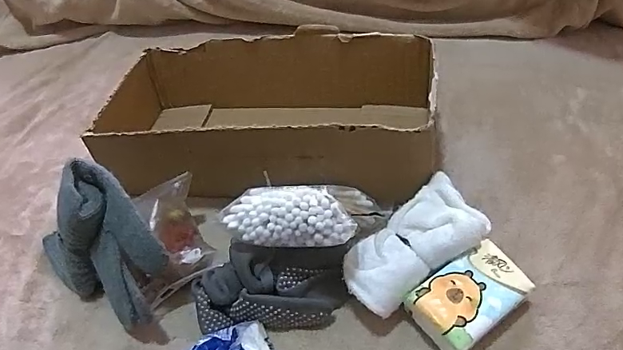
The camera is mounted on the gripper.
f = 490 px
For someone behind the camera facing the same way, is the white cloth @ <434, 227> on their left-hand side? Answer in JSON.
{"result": "no"}

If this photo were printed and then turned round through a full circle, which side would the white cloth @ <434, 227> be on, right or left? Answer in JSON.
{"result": "right"}

